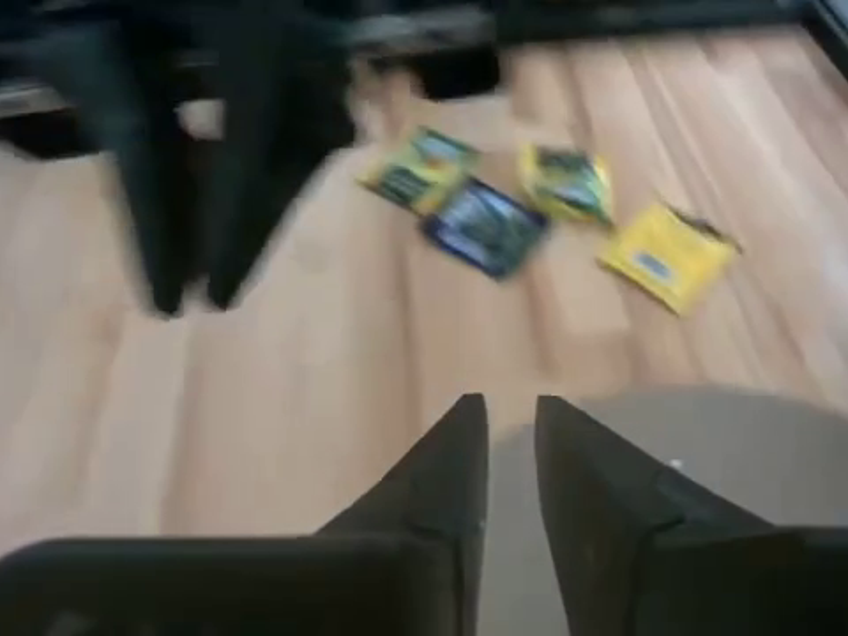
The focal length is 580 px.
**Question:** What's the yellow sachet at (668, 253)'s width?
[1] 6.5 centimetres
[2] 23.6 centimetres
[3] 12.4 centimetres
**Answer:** [1] 6.5 centimetres

